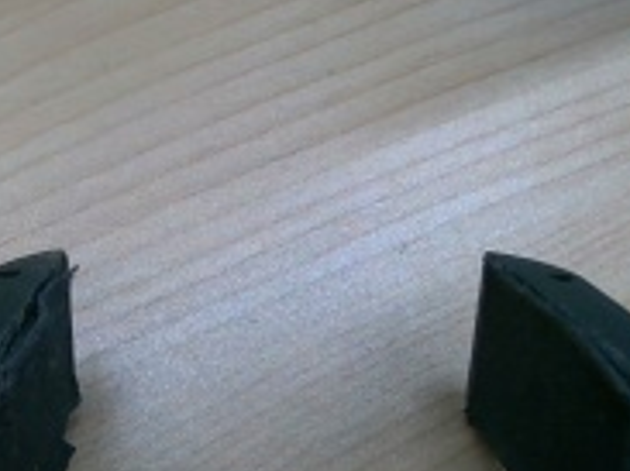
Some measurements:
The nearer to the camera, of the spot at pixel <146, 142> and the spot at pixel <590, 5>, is the spot at pixel <146, 142>.
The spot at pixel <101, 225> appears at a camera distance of twelve centimetres.
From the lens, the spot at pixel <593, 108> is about fifteen centimetres away.
